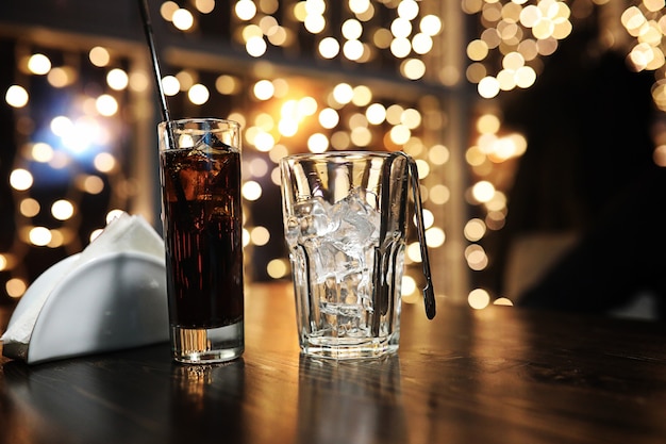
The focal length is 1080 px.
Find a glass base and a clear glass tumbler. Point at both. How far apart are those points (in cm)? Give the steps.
Glass base: pixel (348, 347), depth ≈ 69.6 cm
Clear glass tumbler: pixel (202, 237), depth ≈ 68.8 cm
Difference across the image ≈ 11.7 cm
Depth difference = 69.6 − 68.8 = 0.8 cm
Distance = √(difference across the image² + depth difference²) = √(11.7² + 0.8²) = 11.7 cm
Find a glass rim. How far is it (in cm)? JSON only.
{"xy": [340, 155], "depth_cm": 70.0}
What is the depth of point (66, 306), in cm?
70.6
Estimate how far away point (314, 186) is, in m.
0.711
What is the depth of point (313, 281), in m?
0.719
